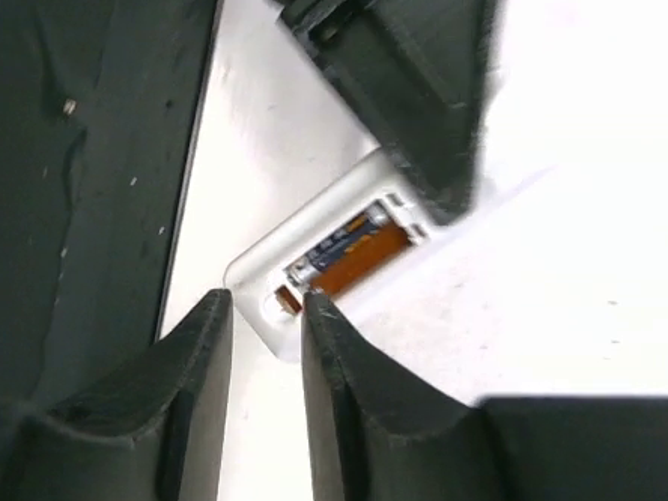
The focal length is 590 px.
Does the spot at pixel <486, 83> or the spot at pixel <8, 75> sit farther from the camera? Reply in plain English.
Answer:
Farther: the spot at pixel <8, 75>
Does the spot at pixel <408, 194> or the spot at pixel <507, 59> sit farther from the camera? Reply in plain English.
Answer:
Farther: the spot at pixel <507, 59>
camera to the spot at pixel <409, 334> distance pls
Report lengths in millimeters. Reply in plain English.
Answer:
Roughly 366 mm.
